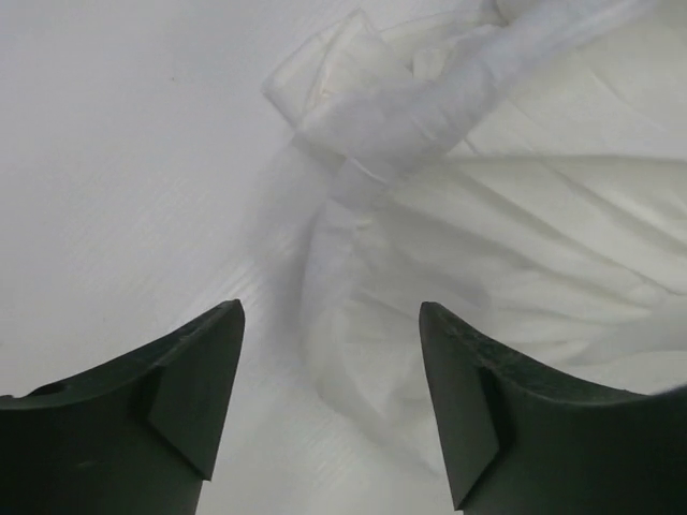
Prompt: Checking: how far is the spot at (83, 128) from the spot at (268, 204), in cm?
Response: 11.2

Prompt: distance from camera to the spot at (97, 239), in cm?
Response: 23.9

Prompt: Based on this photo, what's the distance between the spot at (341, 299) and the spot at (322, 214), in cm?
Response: 5.1

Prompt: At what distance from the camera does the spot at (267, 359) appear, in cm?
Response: 25.0

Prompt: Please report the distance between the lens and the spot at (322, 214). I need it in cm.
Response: 24.2

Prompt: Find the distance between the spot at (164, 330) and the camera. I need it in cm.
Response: 24.5

